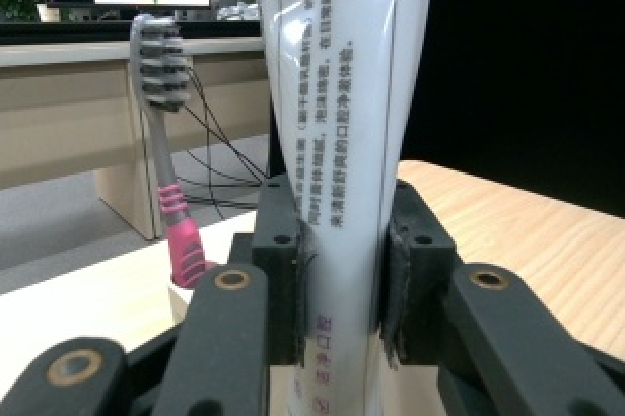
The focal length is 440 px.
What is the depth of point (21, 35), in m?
0.737
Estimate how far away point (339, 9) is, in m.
0.069
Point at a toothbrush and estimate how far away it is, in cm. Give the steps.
Pixel: (159, 70)
Edge pixels: (153, 17), (182, 286)
Span in pixels = √((182 − 153)² + (286 − 17)²) = 271 px
Physical span ≈ 8.6 cm
Depth = focal length × physical span / span in pixels = 440 × 8.6 / 271 = 14.0 cm
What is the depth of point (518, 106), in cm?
83.7
